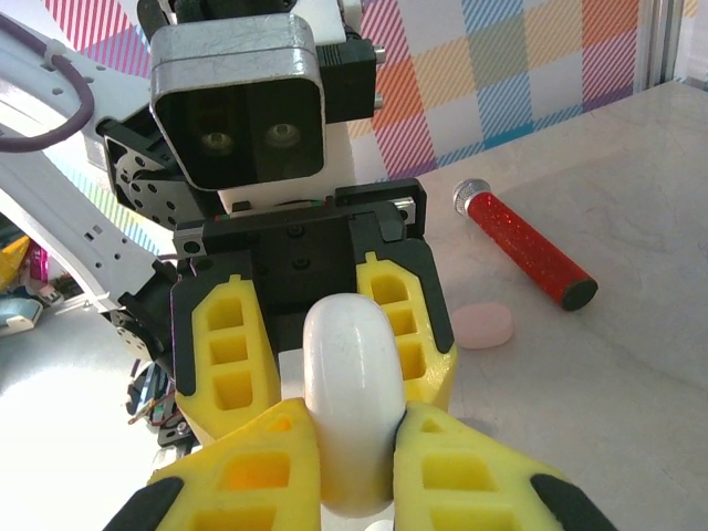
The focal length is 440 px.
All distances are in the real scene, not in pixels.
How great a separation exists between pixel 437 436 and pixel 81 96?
261 millimetres

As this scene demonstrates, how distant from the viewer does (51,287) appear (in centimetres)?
78.3

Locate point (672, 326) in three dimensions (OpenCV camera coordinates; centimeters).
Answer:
(28.0, 5.2, 37.2)

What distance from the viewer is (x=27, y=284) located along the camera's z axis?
2.539 feet

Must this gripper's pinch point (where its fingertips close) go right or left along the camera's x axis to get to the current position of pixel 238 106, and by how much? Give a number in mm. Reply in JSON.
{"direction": "left", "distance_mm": 28}

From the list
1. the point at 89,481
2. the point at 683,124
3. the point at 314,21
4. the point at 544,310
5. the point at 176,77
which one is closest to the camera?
the point at 176,77

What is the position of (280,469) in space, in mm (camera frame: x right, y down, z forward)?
(-11, 33, 70)

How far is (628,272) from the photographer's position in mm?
428

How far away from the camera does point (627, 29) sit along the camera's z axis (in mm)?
671

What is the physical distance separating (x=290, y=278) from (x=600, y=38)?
2.466 feet

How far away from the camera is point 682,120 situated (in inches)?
22.88

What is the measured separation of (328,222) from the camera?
153mm

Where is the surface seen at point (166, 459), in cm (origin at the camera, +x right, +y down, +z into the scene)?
(-18.8, 19.9, 44.6)

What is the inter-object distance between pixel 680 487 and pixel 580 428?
0.219ft

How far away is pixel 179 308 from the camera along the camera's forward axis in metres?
0.131

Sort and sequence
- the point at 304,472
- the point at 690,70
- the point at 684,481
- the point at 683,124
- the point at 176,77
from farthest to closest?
the point at 690,70 > the point at 683,124 > the point at 684,481 > the point at 176,77 > the point at 304,472

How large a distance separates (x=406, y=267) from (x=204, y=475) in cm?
9.0

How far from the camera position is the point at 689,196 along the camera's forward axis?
0.476m

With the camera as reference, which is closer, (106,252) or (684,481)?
(684,481)

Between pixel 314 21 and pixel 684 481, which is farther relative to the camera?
pixel 684 481

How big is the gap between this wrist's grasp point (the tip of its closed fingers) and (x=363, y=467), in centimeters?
2.8

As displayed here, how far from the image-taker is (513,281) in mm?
470

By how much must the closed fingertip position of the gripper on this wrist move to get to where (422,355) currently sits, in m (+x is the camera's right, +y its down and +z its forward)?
(0.020, -0.009, 0.033)

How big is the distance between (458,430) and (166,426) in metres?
0.466

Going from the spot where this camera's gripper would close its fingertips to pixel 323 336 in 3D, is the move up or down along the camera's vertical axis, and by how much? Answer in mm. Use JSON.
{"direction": "up", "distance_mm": 21}

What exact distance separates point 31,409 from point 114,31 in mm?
527

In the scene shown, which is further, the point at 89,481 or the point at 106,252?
the point at 89,481
